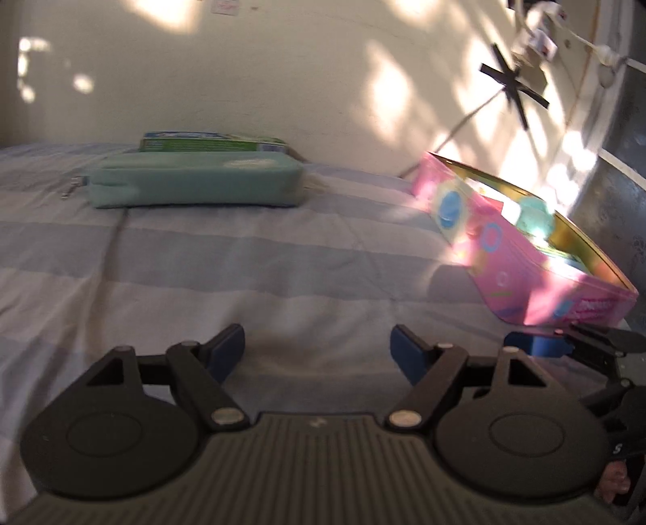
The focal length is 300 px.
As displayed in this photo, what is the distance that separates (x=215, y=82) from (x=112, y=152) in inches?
6.81

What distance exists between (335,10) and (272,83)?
0.474 ft

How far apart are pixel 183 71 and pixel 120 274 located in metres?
0.318

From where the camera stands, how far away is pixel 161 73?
1.051 feet

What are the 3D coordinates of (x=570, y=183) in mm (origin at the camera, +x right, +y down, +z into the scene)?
(629, -191, 530)

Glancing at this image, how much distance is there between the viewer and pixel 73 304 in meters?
0.138

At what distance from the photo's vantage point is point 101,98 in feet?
1.027

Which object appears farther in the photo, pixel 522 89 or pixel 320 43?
pixel 522 89

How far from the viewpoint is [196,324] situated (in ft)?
0.524

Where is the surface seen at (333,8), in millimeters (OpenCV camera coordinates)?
(24, -349, 310)

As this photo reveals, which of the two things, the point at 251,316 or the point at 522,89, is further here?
the point at 522,89

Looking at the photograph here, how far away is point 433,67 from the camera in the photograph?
15.22 inches

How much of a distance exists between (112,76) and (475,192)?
1.647 ft

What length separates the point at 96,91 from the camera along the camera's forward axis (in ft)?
0.993

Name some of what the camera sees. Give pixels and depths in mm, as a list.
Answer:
- green box (212, 143): 353 mm
- pale green zip pouch (194, 185): 242 mm

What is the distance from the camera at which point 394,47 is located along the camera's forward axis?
360 mm

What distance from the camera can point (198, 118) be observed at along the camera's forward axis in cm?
37.9

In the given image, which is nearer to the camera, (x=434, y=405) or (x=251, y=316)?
(x=434, y=405)
